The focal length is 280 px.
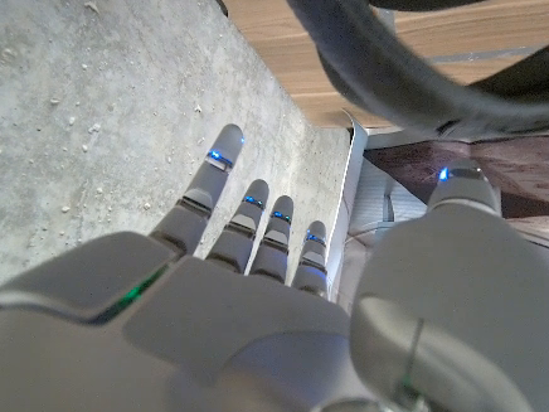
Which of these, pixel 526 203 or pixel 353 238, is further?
pixel 353 238

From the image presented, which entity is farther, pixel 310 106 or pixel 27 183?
pixel 310 106

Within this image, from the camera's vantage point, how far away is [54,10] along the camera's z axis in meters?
0.247

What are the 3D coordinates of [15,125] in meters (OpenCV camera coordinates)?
(-0.191, -0.056, 0.234)

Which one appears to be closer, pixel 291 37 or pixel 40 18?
pixel 40 18

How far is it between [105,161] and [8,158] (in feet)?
0.229

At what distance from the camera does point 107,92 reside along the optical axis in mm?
289

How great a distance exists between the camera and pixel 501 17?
0.315 m

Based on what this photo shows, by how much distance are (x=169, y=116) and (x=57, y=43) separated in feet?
0.384

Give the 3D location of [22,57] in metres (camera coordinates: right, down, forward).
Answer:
(-0.186, -0.103, 0.234)

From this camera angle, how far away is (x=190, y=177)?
394 mm

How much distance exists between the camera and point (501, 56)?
14.84 inches

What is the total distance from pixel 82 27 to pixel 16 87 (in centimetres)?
7.5

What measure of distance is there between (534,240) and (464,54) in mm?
311

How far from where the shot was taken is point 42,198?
253 mm

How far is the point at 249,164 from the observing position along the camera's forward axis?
1.694 ft

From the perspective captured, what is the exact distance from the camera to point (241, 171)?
0.496 metres
